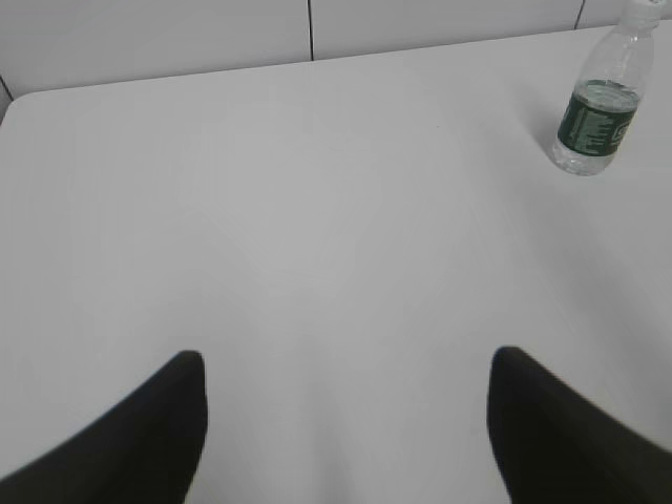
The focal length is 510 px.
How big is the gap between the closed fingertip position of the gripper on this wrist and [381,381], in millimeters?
284

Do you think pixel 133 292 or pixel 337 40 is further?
pixel 337 40

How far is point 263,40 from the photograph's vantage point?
0.70 meters

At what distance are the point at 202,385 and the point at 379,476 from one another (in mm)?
268

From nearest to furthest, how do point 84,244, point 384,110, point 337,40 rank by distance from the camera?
point 84,244 → point 384,110 → point 337,40

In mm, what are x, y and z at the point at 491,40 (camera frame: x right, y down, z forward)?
(226, -282, 754)

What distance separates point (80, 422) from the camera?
0.38m

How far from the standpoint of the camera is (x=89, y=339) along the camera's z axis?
0.42 metres

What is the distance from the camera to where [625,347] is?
0.41 metres

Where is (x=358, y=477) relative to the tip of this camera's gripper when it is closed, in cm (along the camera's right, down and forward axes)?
(1.2, 12.6, 22.5)

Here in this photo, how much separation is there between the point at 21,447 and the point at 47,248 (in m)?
0.20

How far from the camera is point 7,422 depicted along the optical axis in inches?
14.80

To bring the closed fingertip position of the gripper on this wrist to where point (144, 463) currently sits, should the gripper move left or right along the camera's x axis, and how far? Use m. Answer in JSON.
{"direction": "left", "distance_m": 0.035}

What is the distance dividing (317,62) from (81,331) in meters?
0.47

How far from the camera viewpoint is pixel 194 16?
662 millimetres

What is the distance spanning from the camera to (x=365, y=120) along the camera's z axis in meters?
0.63

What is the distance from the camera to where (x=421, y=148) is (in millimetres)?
585

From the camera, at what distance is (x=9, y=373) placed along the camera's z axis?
40.4 centimetres

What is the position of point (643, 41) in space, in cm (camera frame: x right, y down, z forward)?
(27.2, -17.1, 46.1)

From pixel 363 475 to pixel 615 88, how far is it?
15.91 inches

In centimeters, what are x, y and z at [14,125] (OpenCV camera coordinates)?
(-39.5, -13.4, 64.0)

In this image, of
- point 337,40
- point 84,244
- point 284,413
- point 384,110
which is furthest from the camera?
point 337,40

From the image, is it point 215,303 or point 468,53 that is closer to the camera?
point 215,303

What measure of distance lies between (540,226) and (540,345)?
135 mm

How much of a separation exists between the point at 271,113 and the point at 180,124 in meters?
0.11

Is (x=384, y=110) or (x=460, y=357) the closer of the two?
(x=460, y=357)

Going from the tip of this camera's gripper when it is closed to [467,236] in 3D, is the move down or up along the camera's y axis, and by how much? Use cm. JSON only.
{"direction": "up", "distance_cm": 3.3}
